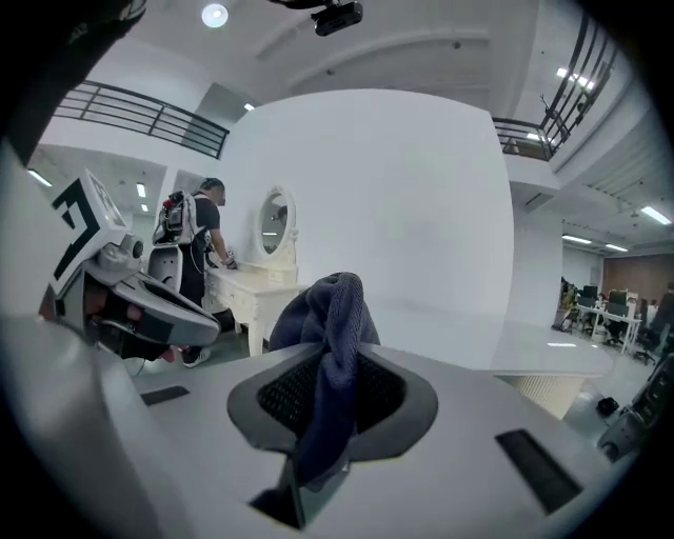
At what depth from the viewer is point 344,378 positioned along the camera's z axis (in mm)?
79

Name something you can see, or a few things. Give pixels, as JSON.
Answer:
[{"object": "dark blue cloth", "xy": [326, 348]}]
